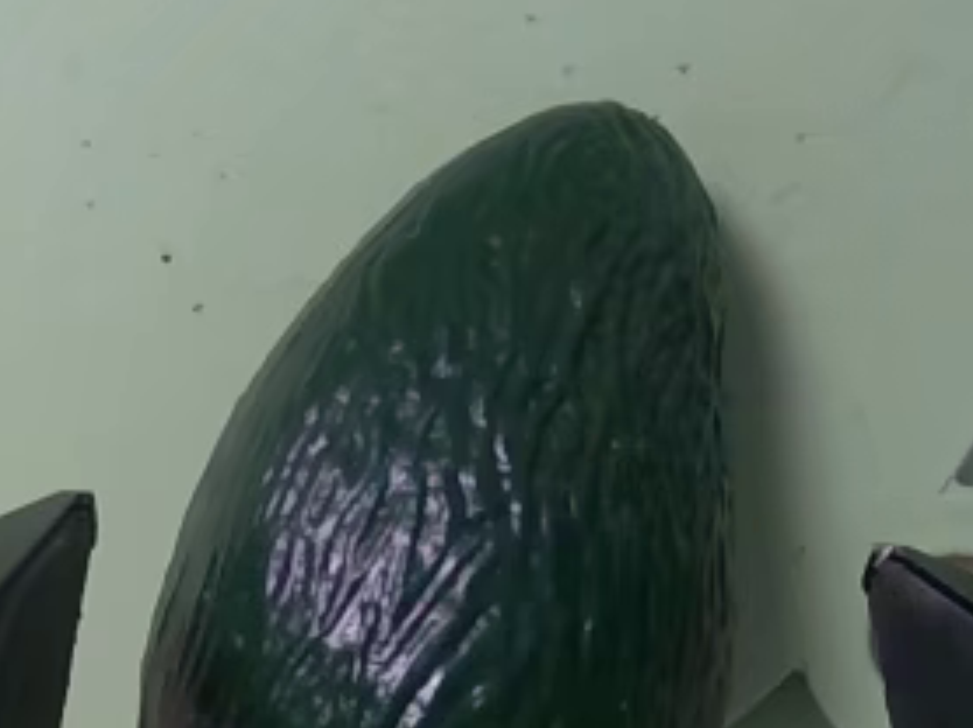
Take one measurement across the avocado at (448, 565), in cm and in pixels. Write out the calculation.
Real span ~ 5.5 cm
Opposite edges: (169, 565), (729, 565)
Span in pixels = 729 - 169 = 560 px
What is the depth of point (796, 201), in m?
0.159
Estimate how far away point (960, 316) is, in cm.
15.6
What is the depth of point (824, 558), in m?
0.164
